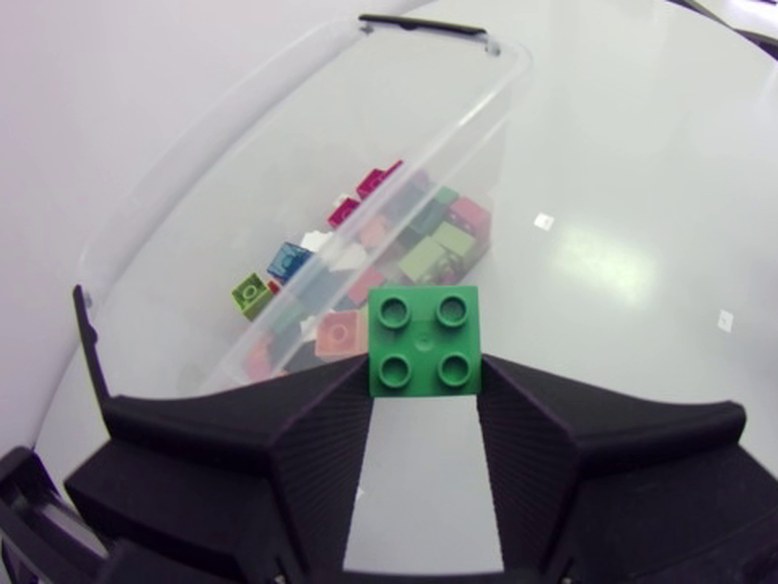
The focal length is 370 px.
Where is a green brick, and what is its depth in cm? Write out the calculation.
Position in the image: (423, 323)
Opposite edges: (368, 341), (478, 341)
Span in the image = 478 - 368 = 110 px
Actual span ≈ 3.1 cm
Depth = focal length × actual span / span in the image = 370 × 3.1 / 110 = 10.4 cm
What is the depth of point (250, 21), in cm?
41.7
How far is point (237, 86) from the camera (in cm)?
21.9
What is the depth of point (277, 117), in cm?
49.9
